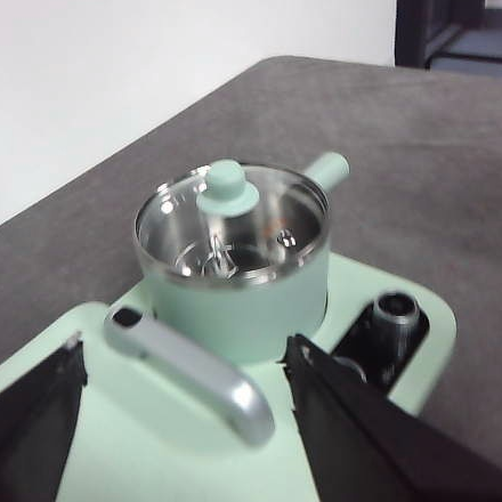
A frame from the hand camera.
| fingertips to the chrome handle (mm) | 214 |
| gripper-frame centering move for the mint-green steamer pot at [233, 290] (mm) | right by 32, down by 94 |
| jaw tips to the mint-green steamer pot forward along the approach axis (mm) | 214 |
